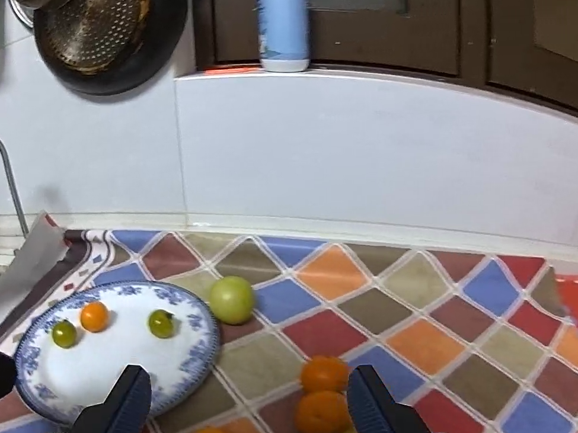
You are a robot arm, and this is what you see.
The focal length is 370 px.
[request] How far would I have to move to get from the blue-patterned white plate at x=185, y=368 to the small green fruit at x=161, y=323 in a straight line in cm? Round it.
[reply] Just about 6 centimeters.
[request] How far would I have to move to get from the large green fruit at x=232, y=300 to the small orange fruit at x=94, y=316 in a straight line in cm? Round it.
[reply] Just about 15 centimeters.
[request] Ignore everything else; how wide is the large green fruit at x=232, y=300 in cm? Round it.
[reply] 5 centimeters, roughly.
[request] The blue-patterned white plate or the large green fruit at x=232, y=300: which one is nearer the camera?
[reply] The blue-patterned white plate is in front.
